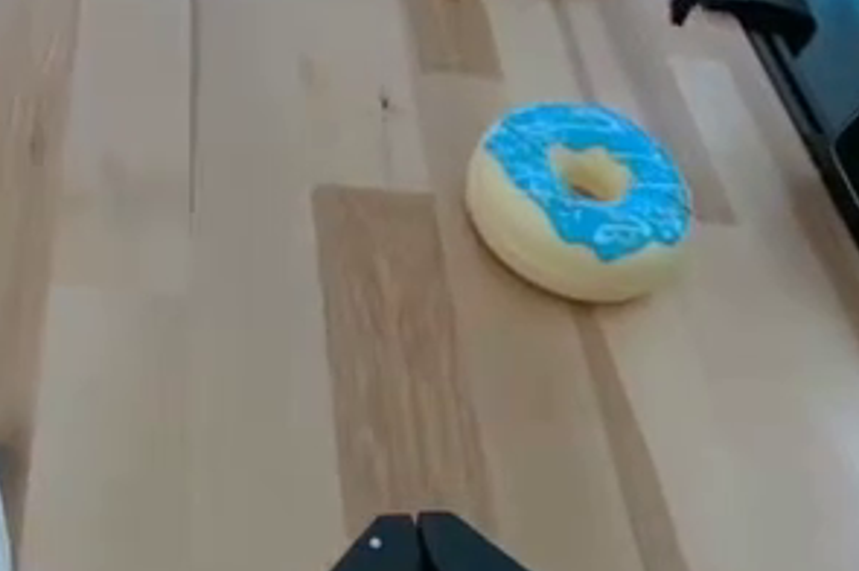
In reality, the blue-iced donut located at (578, 196) is 3in wide.
The camera's distance to the small blue donut located at (636, 222) comes out to 13in.
The range from the camera to the blue-iced donut located at (578, 196) is 13in.
